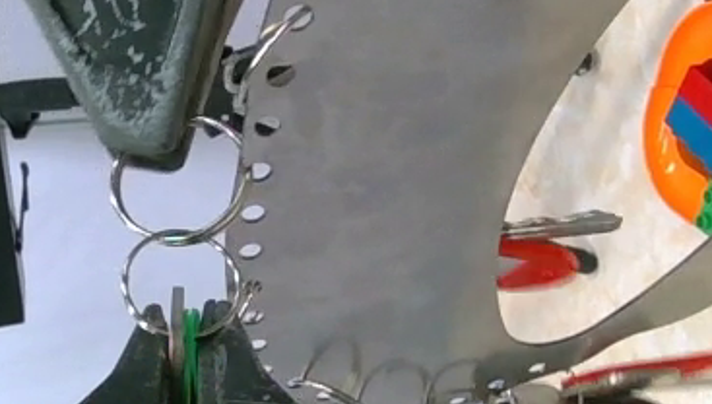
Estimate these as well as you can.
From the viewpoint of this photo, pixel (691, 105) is 50.2cm away.
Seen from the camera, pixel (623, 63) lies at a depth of 63.1cm.
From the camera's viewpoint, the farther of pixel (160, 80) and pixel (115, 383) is pixel (160, 80).
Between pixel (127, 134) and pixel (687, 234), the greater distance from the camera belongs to pixel (687, 234).
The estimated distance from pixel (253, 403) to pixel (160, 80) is 5.6cm.
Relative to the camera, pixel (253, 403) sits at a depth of 9.8cm.
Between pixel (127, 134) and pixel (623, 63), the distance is 55.5cm.
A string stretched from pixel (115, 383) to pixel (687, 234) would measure 54.1cm.
